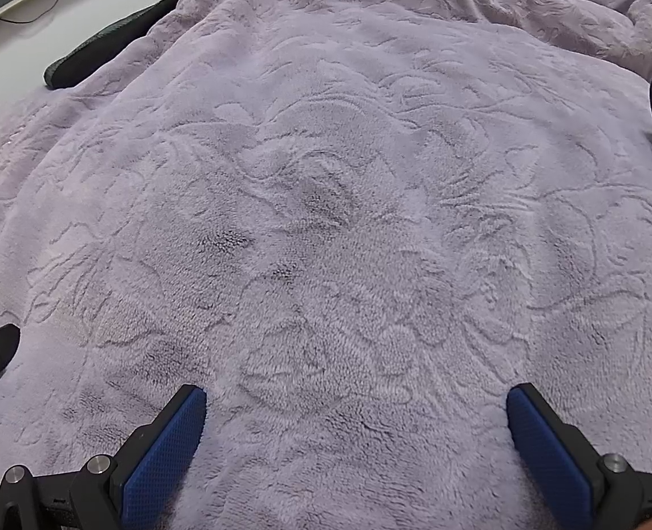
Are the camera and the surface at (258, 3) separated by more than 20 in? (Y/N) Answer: N
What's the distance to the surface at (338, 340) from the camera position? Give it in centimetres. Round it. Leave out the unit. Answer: 12
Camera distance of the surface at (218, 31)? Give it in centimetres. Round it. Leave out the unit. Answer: 23
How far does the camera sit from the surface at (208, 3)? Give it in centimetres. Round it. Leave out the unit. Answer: 28
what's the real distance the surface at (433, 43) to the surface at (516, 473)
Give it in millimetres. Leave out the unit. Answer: 274
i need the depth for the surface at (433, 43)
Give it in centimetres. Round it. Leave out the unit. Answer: 22
